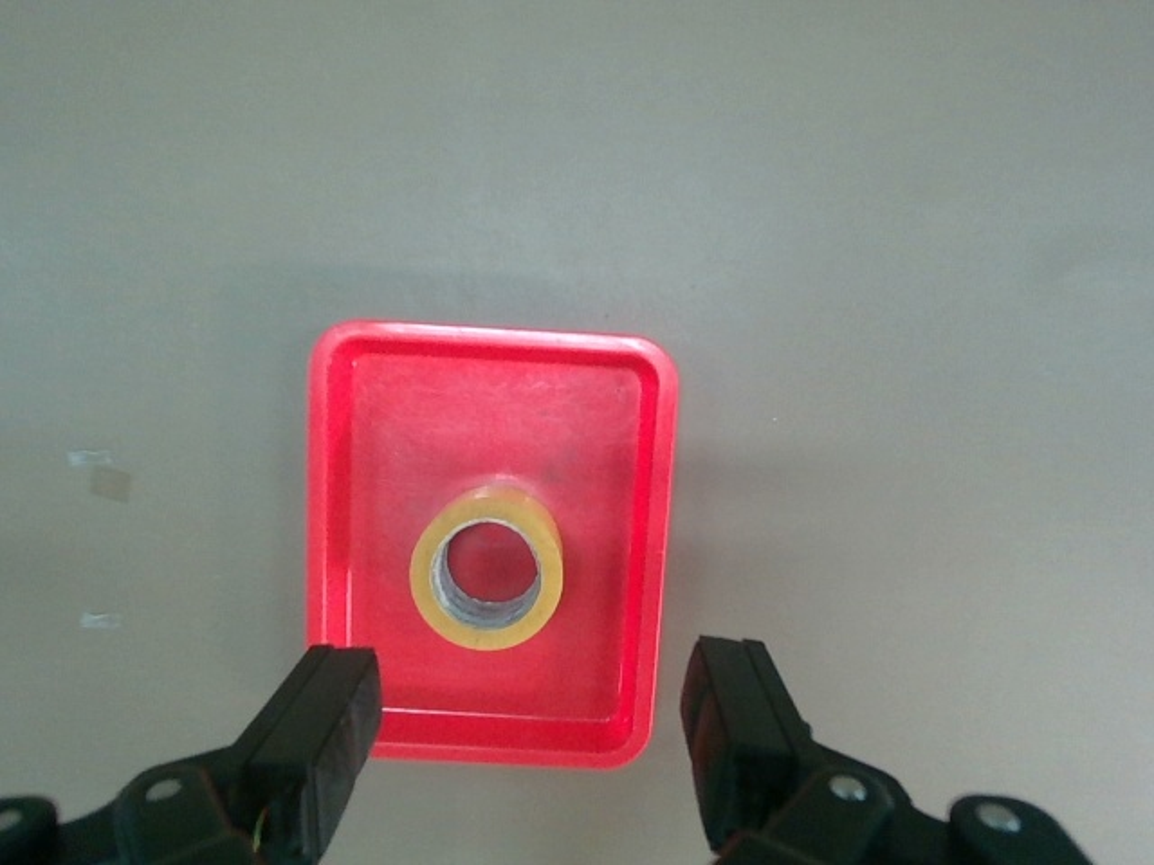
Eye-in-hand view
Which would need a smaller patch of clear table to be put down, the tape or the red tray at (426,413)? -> the tape
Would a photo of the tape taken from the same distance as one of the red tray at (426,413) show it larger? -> no
